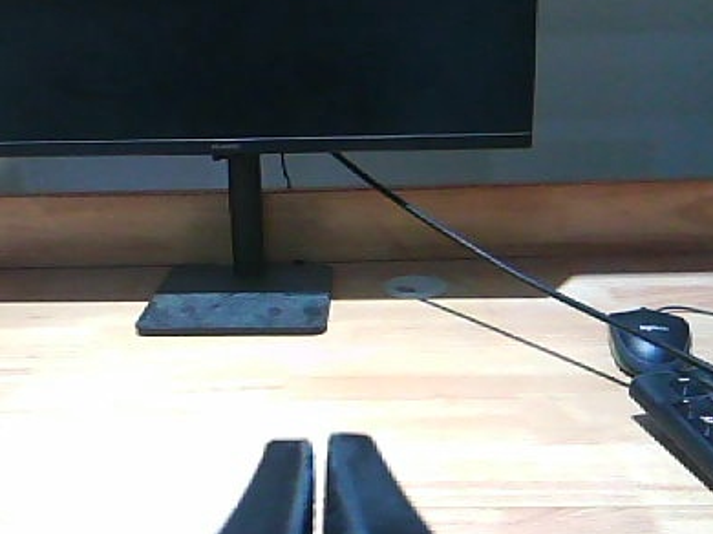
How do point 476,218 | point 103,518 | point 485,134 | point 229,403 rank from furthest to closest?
point 476,218
point 485,134
point 229,403
point 103,518

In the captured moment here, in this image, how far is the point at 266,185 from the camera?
97.5cm

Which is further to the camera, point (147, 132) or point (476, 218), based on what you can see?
point (476, 218)

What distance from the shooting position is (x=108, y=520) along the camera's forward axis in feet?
1.74

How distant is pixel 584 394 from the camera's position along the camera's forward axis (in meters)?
0.68

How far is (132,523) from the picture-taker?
1.734 ft

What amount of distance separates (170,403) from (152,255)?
1.081ft

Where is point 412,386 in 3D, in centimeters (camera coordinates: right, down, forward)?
(4.3, 9.2, 69.8)

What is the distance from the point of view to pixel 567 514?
21.14 inches

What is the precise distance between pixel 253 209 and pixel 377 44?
21.0cm

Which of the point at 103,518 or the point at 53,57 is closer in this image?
the point at 103,518

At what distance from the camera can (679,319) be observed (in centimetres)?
73.8

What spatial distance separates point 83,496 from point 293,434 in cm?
14.8

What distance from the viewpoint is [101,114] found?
0.80 m

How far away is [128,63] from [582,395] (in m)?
0.47

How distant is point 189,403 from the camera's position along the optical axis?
67.4 cm

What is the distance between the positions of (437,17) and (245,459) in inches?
16.34

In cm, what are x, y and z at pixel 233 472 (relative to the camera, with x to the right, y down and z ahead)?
(-8.0, 13.3, 58.2)

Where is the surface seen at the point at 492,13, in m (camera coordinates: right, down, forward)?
(0.116, -0.217, 0.784)

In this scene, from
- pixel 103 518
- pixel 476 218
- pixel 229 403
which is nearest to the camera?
pixel 103 518

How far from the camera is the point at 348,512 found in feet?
0.31

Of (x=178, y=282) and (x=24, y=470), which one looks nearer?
(x=24, y=470)

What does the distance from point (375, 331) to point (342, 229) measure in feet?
0.67
